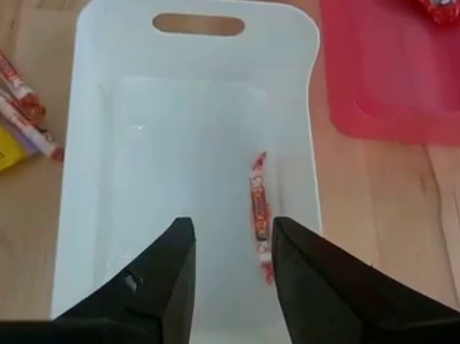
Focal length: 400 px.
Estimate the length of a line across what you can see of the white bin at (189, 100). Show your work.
Actual size ≈ 13.8 cm
Edge pixels: (65, 171), (317, 193)
Size in pixels = √((317 - 65)² + (193 - 171)²) = 253 px
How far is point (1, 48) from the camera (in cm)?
29.3
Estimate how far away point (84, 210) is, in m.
0.23
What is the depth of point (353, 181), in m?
0.30
